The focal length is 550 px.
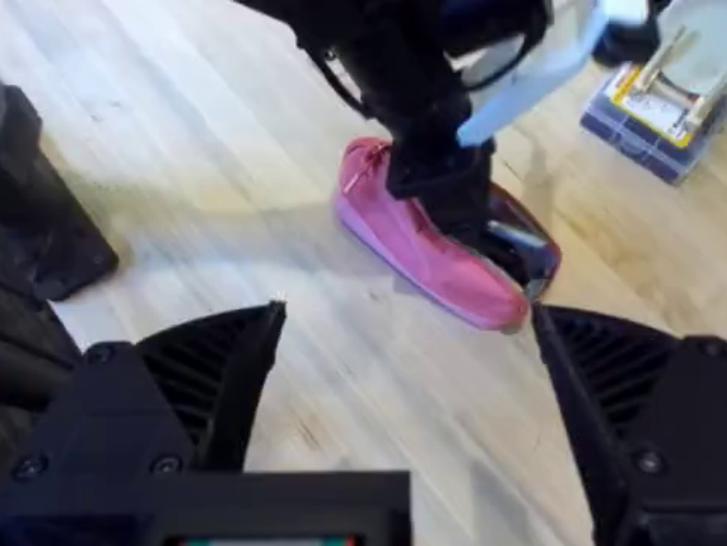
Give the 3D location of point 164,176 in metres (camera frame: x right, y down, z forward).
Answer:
(-0.205, -0.100, 0.590)

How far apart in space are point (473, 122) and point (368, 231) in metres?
0.207

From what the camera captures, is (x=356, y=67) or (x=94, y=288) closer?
(x=356, y=67)

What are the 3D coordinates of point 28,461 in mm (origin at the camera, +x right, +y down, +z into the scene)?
(-67, 38, 116)

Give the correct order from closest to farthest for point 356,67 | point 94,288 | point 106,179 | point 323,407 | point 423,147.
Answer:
point 356,67 → point 423,147 → point 323,407 → point 94,288 → point 106,179

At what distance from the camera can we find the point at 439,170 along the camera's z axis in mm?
370

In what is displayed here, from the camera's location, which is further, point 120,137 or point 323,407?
point 120,137

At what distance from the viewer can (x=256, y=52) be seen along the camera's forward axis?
0.650m

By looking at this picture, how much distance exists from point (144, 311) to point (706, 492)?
517mm

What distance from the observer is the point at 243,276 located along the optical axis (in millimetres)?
552

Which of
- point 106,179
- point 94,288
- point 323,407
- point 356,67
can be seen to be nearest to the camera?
point 356,67

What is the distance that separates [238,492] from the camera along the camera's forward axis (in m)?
0.100

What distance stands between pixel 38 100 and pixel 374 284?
0.417 meters

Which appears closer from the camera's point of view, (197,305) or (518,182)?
(197,305)

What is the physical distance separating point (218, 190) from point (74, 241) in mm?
142

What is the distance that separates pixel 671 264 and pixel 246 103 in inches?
19.38

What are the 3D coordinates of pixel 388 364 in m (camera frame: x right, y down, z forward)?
(0.024, 0.086, 0.523)

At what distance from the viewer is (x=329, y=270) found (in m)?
0.555

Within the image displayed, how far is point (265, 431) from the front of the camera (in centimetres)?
50.1

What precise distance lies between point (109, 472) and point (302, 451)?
0.403 metres

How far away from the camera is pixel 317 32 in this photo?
30.5 centimetres

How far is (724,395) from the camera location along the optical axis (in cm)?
11.6

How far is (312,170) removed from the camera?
595 mm
